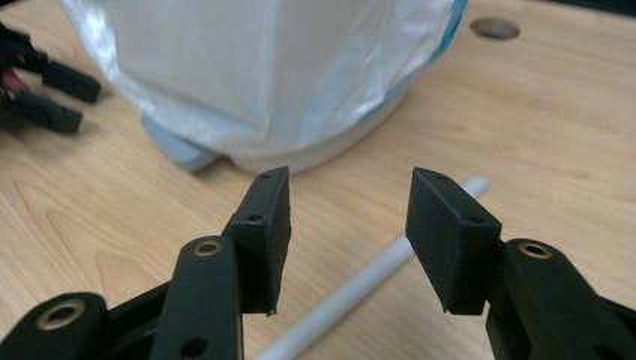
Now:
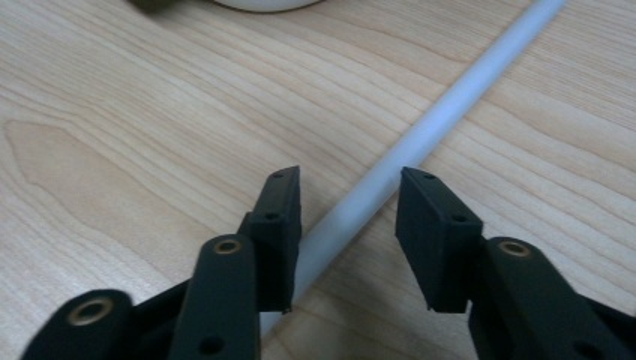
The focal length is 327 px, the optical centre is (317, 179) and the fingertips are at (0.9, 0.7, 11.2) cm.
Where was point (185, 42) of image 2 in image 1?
[218, 197]
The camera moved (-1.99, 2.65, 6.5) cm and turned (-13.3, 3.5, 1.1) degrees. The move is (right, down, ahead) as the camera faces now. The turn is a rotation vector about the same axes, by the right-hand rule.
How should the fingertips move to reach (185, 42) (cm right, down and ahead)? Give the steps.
Match in image 1: (218, 197)
Lens distortion: small
Corrected for the turn = (218, 197) rotated by (13.3, -3.5, -1.1) degrees = (194, 122)
Disparity in y = 122 − 42 = 80 px
Pixels from centre = 122 − 179 = -57 px
Depth = (focal length × move down − pixels from centre × move ahead) ÷ disparity = (327 × 2.65 − (-57) × 6.5) ÷ 80 = (866.55 − (-370.5)) ÷ 80 = 1237.05 ÷ 80 = 15.5 cm
Right of the camera = (x − centre x) × depth ÷ focal length = (185 − 317) × 15.5 ÷ 327 = -6.3 cm
Down from the camera = (y − centre y) × depth ÷ focal length = (42 − 179) × 15.5 ÷ 327 = -6.5 cm
Offset = (right, down, depth) − fingertips = (-6.3, -6.5, 15.5) − (0.9, 0.7, 11.2) = (-7.2, -7.2, 4.3) cm
Is that point where the fingertips would close? no
